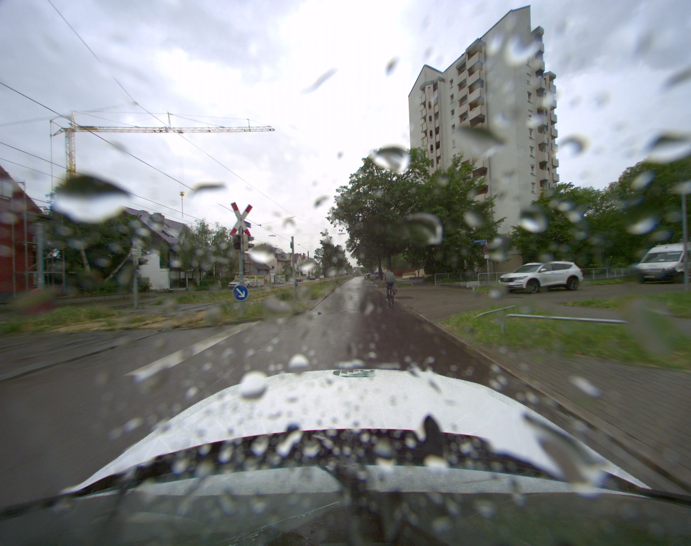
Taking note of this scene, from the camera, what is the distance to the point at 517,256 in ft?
119

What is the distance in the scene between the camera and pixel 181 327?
8066mm

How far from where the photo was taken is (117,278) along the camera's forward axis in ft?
78.1

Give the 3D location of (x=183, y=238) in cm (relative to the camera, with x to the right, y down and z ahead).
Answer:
(-2164, -418, 3348)

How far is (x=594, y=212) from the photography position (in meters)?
33.9

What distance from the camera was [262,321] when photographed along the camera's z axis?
9.63m

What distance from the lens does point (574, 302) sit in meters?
9.86

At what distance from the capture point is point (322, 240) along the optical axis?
35.7 m

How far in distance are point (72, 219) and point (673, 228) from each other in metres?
45.9

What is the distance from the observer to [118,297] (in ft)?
72.2

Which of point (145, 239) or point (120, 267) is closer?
point (120, 267)

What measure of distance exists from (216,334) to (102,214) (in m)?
22.2

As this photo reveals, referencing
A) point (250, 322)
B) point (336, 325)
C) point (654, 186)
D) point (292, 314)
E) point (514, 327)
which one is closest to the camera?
point (514, 327)

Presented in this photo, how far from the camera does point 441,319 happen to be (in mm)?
7795

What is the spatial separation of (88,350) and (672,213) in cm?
3252

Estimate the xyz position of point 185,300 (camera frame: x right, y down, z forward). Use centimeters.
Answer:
(-1093, 186, 1712)

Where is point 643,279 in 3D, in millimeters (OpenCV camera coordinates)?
(19502, 503, 17196)

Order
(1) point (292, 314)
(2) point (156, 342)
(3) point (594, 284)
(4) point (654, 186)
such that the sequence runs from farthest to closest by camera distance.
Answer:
(4) point (654, 186)
(3) point (594, 284)
(1) point (292, 314)
(2) point (156, 342)

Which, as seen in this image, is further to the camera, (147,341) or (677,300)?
(677,300)

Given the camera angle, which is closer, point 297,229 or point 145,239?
point 297,229

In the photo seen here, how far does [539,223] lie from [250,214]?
34.4 metres

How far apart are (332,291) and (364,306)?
10.1 m

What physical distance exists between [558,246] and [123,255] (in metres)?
49.9
